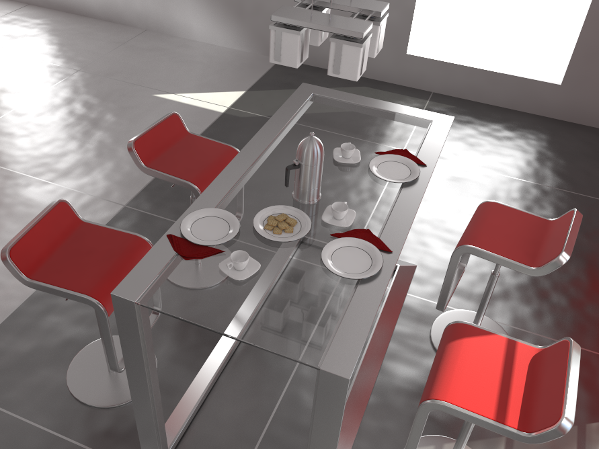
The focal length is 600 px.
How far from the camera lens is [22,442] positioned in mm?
2529

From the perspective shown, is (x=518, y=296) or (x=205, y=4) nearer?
(x=518, y=296)

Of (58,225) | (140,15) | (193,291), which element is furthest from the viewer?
(140,15)

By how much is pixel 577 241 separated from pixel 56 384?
3.17 meters

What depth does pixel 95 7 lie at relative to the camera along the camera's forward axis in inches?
244

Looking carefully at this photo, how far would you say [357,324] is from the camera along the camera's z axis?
1.85 meters

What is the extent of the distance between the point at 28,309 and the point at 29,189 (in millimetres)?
1117

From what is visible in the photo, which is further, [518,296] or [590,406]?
[518,296]

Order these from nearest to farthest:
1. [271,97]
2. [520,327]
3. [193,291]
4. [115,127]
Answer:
[193,291]
[520,327]
[115,127]
[271,97]

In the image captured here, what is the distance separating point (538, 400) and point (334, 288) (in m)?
0.76

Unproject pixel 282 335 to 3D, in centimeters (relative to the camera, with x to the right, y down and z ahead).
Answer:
(-5, 33, 179)

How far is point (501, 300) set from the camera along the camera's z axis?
3389mm

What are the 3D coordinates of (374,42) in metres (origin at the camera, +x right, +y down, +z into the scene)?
(0.25, -0.60, 1.98)

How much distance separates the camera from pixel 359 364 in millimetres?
2909

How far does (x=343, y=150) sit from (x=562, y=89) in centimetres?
325

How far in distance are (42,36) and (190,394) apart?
15.0 ft

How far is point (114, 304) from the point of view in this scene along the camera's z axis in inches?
75.2

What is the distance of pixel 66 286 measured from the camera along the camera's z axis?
7.37 ft

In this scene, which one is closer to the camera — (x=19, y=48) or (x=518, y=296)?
(x=518, y=296)

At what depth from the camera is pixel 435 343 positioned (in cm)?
310

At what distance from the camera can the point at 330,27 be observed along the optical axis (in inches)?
70.6

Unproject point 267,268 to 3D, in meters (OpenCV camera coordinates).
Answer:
(-0.11, 0.15, 2.01)

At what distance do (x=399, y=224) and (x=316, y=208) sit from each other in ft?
1.06
